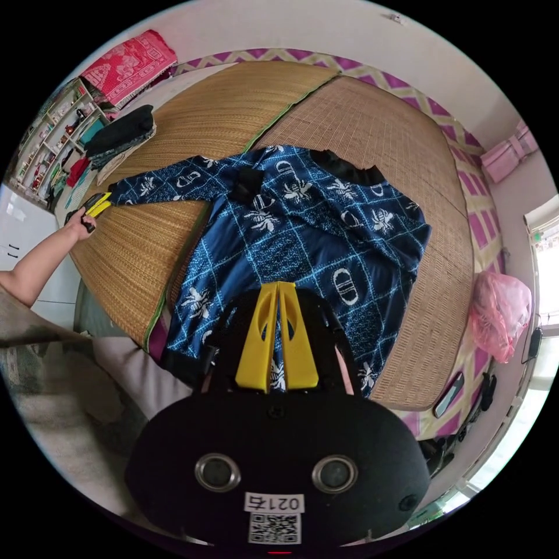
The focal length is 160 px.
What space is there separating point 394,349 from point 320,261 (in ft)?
0.82

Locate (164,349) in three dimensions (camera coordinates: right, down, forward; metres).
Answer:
(-0.240, 0.133, 0.268)

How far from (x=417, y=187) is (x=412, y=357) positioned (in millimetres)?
474

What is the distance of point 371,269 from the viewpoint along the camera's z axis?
291mm

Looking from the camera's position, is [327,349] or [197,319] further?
[197,319]

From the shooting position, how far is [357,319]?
28.6 cm

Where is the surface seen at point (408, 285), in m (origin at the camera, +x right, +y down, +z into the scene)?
(0.265, 0.002, 0.286)

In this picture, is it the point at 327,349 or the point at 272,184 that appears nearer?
the point at 327,349

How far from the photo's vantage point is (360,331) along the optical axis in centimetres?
28.5

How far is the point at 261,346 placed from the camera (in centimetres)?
7.3

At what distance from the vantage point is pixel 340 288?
292mm

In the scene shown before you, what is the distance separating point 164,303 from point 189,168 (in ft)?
1.06

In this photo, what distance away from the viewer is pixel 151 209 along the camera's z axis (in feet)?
1.00

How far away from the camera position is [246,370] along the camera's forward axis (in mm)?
63

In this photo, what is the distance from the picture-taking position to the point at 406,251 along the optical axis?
28.7cm

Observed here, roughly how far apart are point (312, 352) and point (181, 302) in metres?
0.29

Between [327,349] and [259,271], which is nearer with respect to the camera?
[327,349]

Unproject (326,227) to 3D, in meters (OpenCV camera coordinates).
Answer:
(0.085, -0.109, 0.300)

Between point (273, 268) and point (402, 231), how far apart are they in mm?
294

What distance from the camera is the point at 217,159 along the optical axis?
0.32m

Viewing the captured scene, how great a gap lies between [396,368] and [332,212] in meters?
0.36
